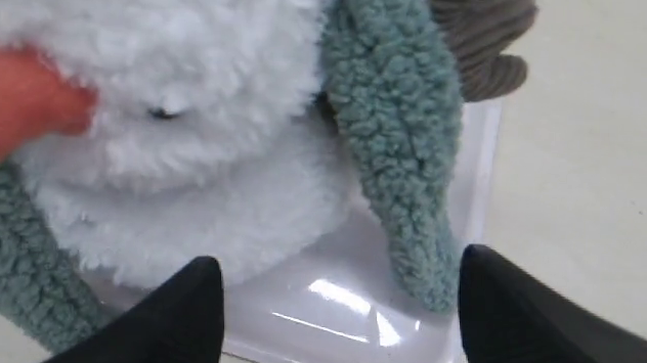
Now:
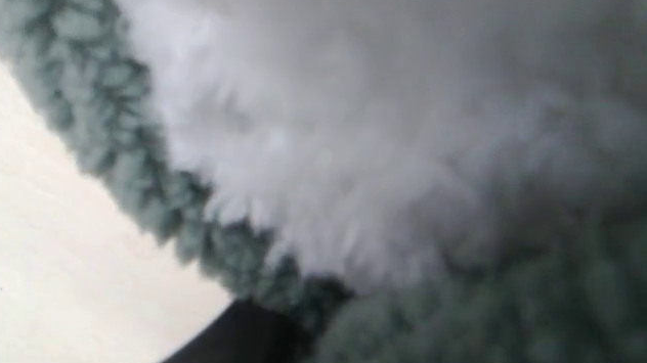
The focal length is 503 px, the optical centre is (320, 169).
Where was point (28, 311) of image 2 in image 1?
out of view
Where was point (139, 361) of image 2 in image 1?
out of view
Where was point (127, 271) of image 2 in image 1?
out of view
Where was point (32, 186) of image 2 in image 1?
out of view
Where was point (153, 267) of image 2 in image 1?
out of view
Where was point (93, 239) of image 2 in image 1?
out of view
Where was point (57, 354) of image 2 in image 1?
out of view
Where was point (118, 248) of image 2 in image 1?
out of view
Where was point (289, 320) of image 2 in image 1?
on the gripper
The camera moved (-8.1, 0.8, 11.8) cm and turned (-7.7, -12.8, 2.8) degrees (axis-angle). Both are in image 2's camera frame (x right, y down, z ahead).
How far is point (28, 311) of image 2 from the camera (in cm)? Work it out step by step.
Same point in image 1: out of view, so can't triangulate
Estimated depth ≈ 15.9 cm
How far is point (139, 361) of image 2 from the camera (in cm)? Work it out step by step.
Same point in image 1: out of view, so can't triangulate
Estimated depth ≈ 14.7 cm
